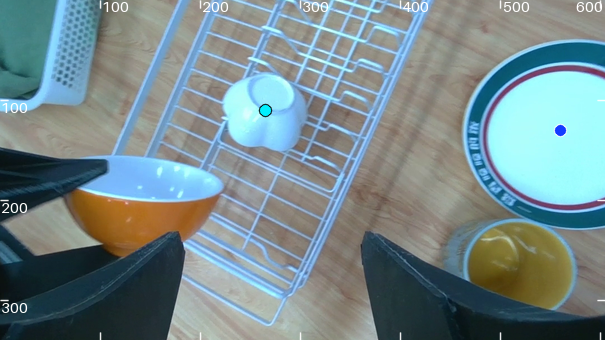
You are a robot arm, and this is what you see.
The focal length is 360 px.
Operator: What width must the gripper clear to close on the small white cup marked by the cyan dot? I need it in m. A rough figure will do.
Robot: ~0.09 m
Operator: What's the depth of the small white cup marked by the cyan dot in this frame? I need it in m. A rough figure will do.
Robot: ~0.38 m
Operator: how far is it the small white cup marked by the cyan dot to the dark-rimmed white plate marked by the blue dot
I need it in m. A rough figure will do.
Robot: ~0.32 m
